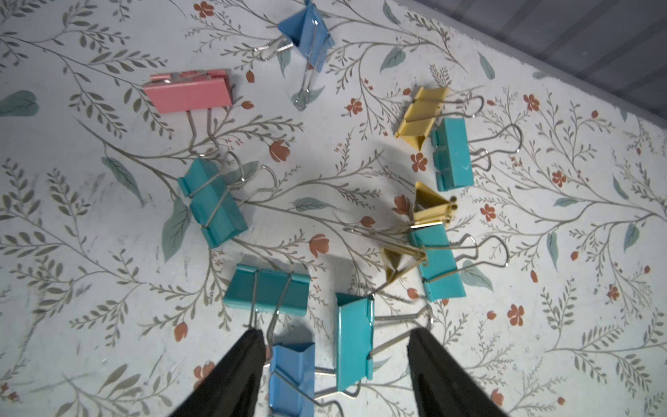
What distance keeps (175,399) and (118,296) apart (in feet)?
0.23

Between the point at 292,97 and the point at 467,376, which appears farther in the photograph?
the point at 292,97

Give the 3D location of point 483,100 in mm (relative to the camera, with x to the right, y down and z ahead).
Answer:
(145, -97, 224)

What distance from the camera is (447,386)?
0.215 ft

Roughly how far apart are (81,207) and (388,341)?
0.22m

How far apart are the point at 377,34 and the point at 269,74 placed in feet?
0.35

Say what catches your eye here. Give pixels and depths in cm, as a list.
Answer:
- binder clips (216, 202): 14.6 cm

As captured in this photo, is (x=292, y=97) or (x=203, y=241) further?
(x=292, y=97)

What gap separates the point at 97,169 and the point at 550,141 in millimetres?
382

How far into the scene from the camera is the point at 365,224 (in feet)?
0.60

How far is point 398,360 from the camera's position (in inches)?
6.66

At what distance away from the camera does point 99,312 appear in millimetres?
142

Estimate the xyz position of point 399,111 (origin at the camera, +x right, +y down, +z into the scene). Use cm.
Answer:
(5.8, -7.9, 20.5)

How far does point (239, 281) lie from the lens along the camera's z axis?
148 millimetres

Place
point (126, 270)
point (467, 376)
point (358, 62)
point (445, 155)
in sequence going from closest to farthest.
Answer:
point (467, 376), point (126, 270), point (445, 155), point (358, 62)

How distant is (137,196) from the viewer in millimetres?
157

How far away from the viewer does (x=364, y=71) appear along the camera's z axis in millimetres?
207

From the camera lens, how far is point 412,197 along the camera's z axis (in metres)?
0.19
